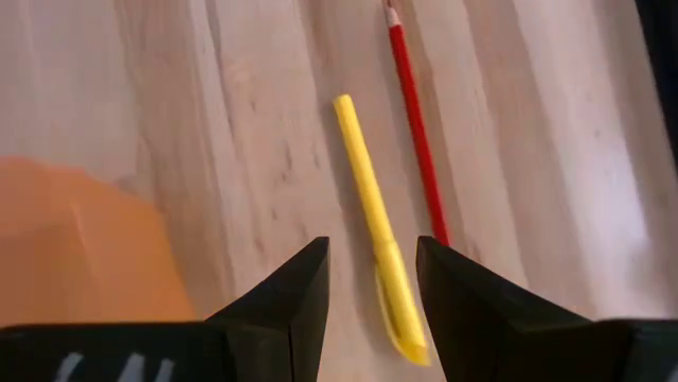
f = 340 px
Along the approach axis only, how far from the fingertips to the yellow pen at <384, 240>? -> about 5.4 centimeters
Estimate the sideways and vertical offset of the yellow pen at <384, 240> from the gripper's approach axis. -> right: 0.9 centimeters / down: 2.6 centimeters
